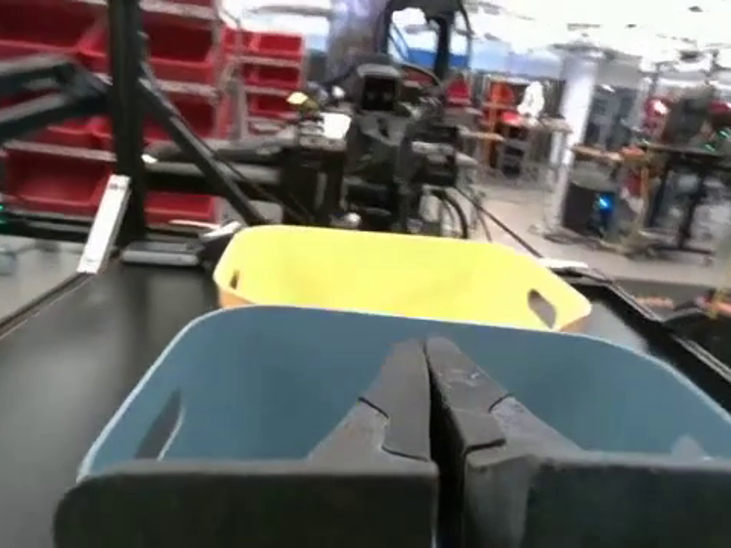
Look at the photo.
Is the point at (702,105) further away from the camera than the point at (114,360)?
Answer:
Yes
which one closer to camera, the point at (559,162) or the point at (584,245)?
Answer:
point at (584,245)
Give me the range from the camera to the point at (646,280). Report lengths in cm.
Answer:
377
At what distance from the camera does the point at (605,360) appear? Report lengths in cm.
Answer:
31
